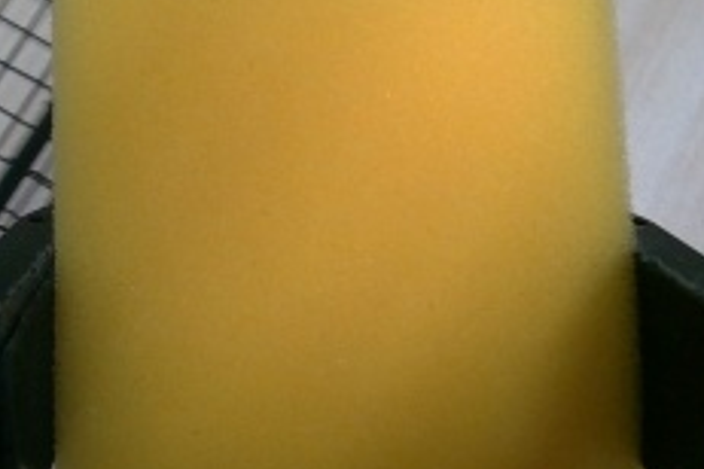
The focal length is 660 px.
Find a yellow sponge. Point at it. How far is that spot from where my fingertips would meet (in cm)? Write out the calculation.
Where the fingertips would meet: at (328, 233), depth ~ 11.2 cm
Yellow sponge: at (339, 242), depth ~ 7.5 cm
Ahead = object depth - fingertip depth = 7.5 - 11.2 = -3.7 cm
Right of the fingertips ~ -0.2 cm
Down from the fingertips ~ -0.1 cm
Straight-line distance = sqrt(ahead**2 + right**2 + down**2) = sqrt((-3.7)**2 + (-0.2)**2 + (-0.1)**2) = 3.7 cm
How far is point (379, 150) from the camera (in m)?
0.075
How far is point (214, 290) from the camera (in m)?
0.075
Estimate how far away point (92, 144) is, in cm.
7.6
